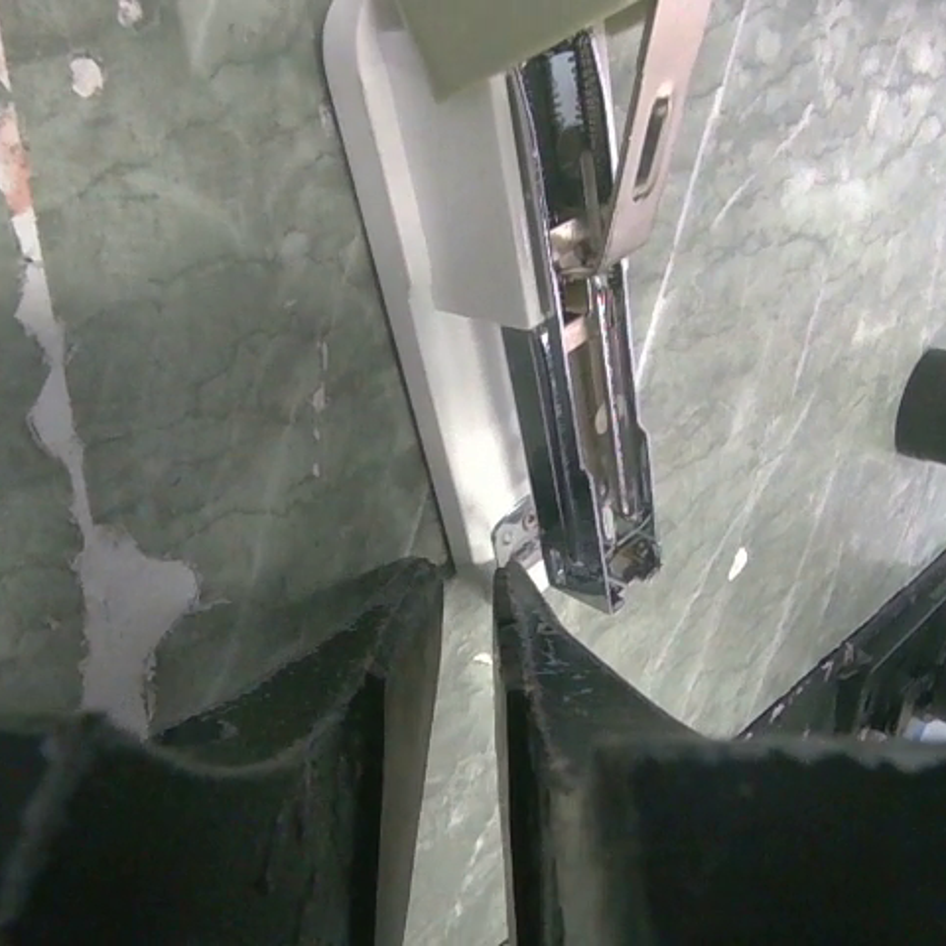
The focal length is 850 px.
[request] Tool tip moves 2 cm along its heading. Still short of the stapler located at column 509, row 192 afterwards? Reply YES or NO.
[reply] NO
